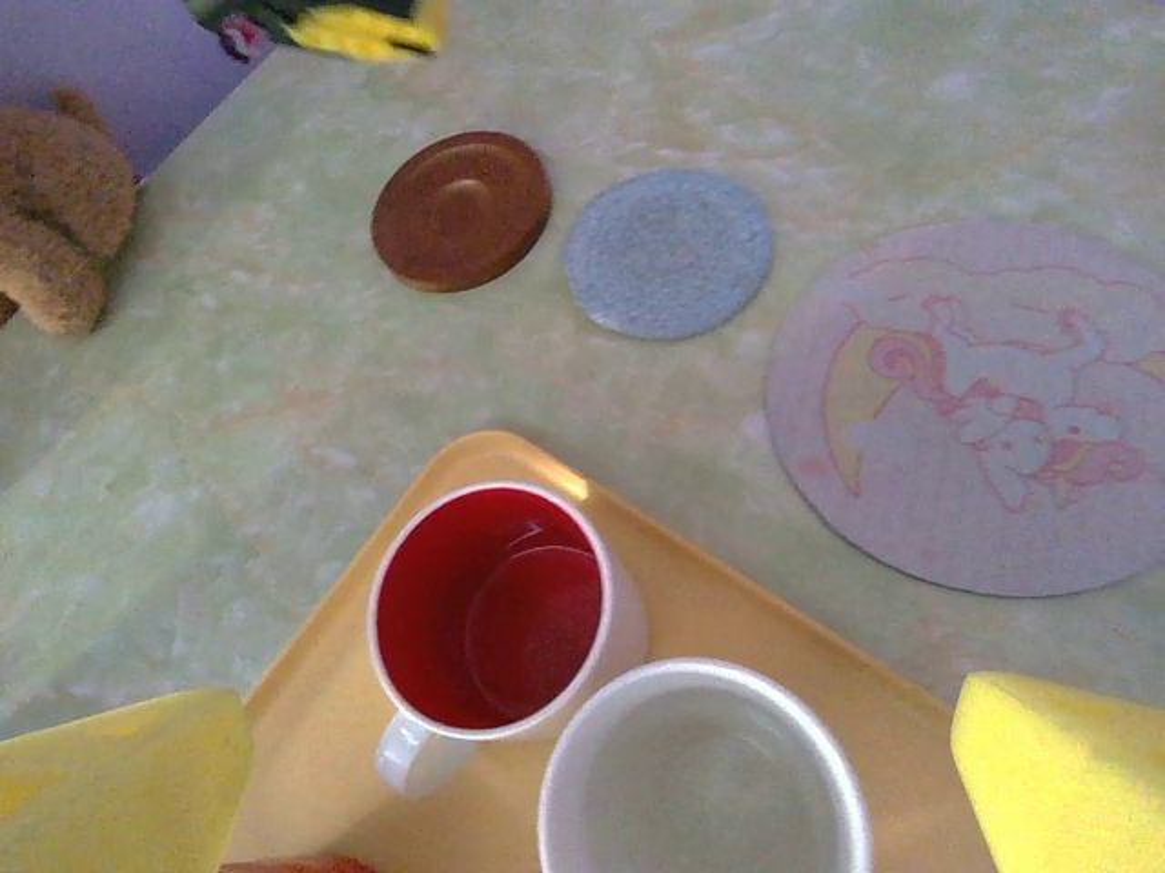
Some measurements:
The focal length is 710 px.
Comparing how far the brown coaster at (463, 210) and the drawn-on coaster at (969, 373) are from the camera, the farther is the brown coaster.
A gripper closing on the brown coaster at (463, 210) needs an opening of about 106 mm.
As the crow flies, the brown coaster at (463, 210) to the drawn-on coaster at (969, 373) is 279 mm.
From the viewpoint of this photo, the white cup at (694, 768) is 264 mm away.
